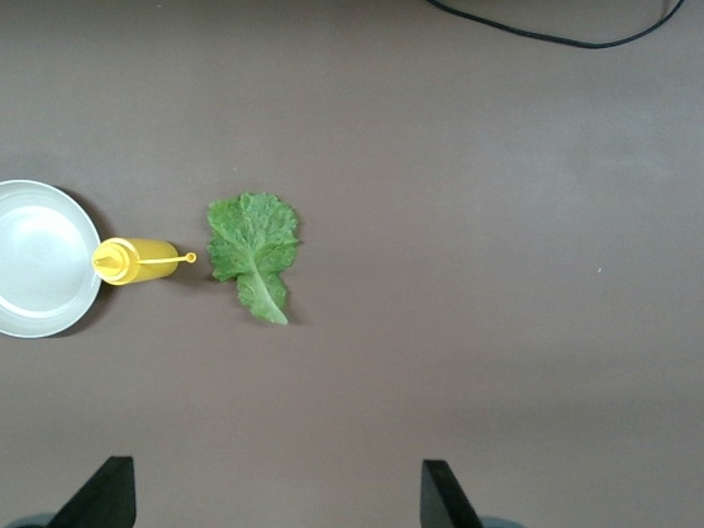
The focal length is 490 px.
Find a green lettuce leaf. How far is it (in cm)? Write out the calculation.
Location: (253, 243)
Edge pixels: (252, 194), (252, 313)
Span in pixels = 313 - 194 = 119 px
Real span ~ 14.9 cm
Distance = focal length * real span / span in pixels = 490 * 14.9 / 119 = 61.4 cm
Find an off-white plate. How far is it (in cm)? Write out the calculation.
Location: (23, 241)
Edge pixels: (23, 180), (23, 337)
Span in pixels = 337 - 180 = 157 px
Real span ~ 19.8 cm
Distance = focal length * real span / span in pixels = 490 * 19.8 / 157 = 61.8 cm
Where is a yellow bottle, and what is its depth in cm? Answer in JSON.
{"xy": [122, 260], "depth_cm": 47.8}
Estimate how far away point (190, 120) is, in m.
0.614
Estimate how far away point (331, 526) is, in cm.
66.5
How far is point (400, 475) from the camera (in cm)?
65.5
